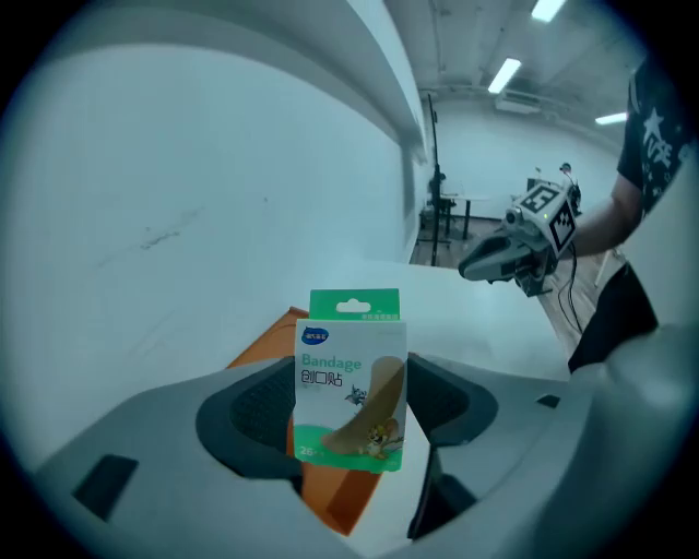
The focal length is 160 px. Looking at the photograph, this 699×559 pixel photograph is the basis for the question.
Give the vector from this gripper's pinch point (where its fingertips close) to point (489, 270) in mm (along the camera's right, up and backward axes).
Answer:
(188, 66, -82)

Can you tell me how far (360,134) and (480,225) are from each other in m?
3.998

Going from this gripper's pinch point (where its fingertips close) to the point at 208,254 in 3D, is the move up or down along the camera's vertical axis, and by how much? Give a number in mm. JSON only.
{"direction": "up", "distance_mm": 93}

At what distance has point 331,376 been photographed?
0.085 meters

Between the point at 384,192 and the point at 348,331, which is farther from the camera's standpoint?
the point at 384,192

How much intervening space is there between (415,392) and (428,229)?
3447 mm

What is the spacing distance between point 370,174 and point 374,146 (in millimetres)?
198

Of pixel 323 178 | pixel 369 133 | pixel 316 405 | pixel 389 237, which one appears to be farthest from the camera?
pixel 389 237

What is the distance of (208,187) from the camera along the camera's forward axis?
0.638 feet

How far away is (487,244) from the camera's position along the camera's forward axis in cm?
21.8

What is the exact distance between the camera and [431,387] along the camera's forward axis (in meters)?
0.062

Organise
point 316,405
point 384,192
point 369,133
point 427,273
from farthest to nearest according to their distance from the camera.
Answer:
point 384,192
point 369,133
point 427,273
point 316,405

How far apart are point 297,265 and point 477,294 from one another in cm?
52.5

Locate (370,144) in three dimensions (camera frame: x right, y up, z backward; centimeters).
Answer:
(10.6, 71.6, -73.0)

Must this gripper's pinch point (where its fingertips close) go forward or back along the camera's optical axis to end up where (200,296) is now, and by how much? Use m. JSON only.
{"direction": "forward", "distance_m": 0.101}

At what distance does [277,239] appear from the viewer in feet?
1.126

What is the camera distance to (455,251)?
254.2cm

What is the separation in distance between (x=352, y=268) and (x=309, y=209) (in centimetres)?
28.9

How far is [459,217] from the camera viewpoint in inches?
123.78

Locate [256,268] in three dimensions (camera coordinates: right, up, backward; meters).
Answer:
(-0.190, 0.022, -0.304)

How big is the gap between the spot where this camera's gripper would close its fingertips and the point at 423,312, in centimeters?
34.5

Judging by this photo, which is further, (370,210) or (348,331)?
(370,210)

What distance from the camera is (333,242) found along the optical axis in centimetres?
54.5

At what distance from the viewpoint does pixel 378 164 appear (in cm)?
84.6

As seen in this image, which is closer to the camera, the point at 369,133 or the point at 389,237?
the point at 369,133

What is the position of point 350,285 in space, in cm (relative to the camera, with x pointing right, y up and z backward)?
(-0.3, -2.1, -54.4)

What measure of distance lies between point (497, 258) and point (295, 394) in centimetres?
27.4
